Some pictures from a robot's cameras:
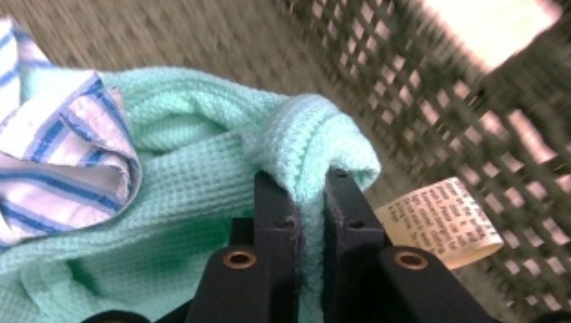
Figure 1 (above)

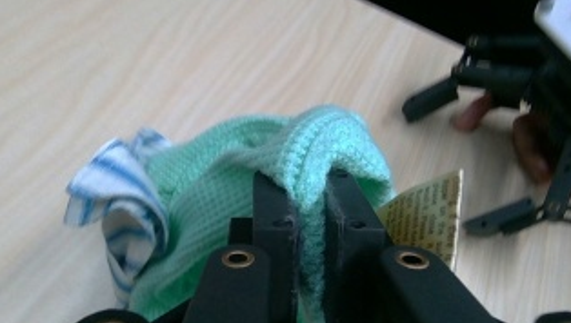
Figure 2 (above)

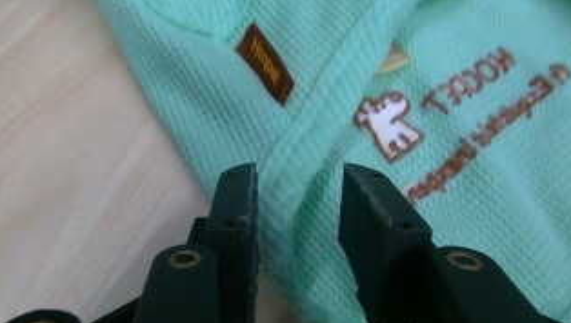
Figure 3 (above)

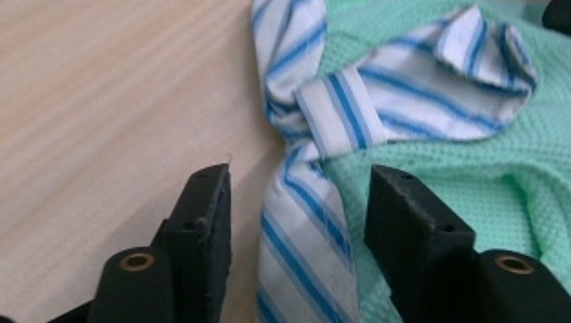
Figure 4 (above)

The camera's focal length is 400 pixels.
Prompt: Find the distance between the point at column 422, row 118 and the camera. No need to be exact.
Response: Roughly 5 in.

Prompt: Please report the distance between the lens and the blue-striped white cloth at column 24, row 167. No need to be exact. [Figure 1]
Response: Roughly 5 in.

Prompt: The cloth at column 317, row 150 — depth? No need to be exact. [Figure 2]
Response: Maybe 4 in.

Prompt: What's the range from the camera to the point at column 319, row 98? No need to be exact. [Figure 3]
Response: 5 in, roughly.

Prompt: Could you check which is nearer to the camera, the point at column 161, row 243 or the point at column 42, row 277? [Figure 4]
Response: The point at column 161, row 243 is in front.

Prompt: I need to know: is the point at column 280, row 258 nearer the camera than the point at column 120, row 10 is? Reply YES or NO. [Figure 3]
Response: YES

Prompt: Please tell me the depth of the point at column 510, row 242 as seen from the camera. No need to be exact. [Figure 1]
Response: Around 6 in.

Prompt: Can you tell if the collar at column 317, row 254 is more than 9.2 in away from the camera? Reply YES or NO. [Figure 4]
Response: NO

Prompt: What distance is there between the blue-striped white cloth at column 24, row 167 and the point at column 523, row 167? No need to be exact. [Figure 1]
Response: Estimated: 6 in.

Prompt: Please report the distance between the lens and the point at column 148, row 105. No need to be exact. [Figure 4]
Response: The depth is 6 in.

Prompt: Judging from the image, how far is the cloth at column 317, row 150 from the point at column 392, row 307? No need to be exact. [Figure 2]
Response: Around 2 in.

